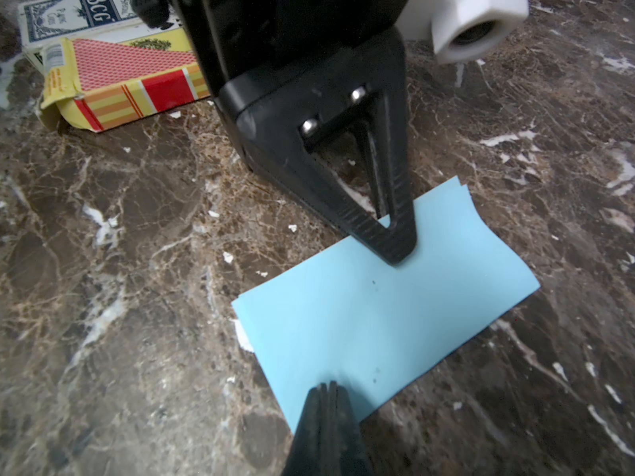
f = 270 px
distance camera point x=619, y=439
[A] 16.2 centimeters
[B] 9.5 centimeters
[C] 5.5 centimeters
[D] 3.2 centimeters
[B] 9.5 centimeters
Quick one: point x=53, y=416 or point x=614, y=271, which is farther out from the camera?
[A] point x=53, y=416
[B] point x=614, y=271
[B] point x=614, y=271
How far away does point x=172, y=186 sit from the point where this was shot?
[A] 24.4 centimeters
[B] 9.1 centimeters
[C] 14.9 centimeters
[C] 14.9 centimeters
